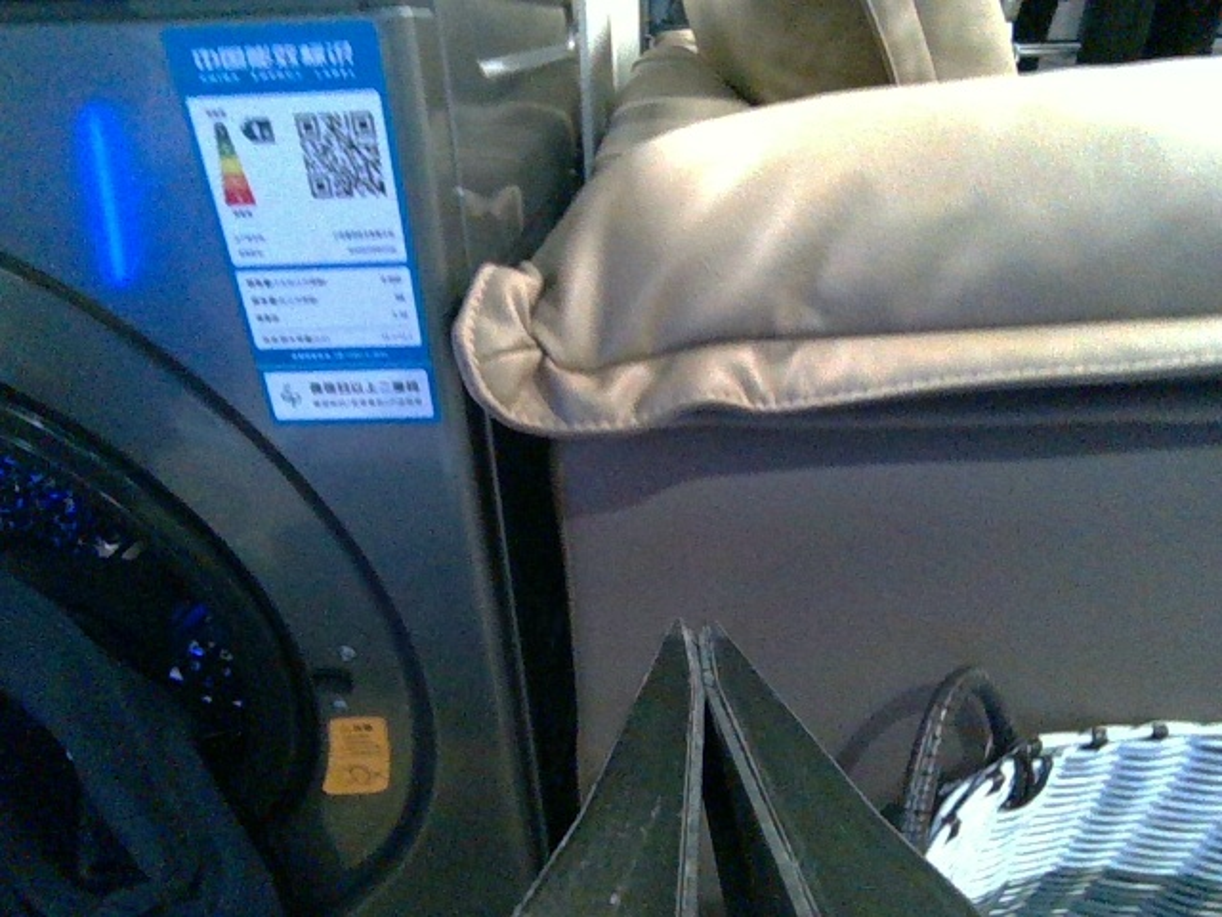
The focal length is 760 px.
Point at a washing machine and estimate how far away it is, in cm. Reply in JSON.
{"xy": [260, 491], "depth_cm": 32.4}
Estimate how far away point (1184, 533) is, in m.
0.336
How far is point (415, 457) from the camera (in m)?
0.311
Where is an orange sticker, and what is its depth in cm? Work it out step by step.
Location: (358, 759)
Edge pixels: (329, 755), (390, 755)
Span in the image = 390 - 329 = 61 px
Actual span ≈ 3.5 cm
Distance from the camera = focal length * actual span / span in the image = 760 * 3.5 / 61 = 43.6 cm
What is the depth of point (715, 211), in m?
0.287
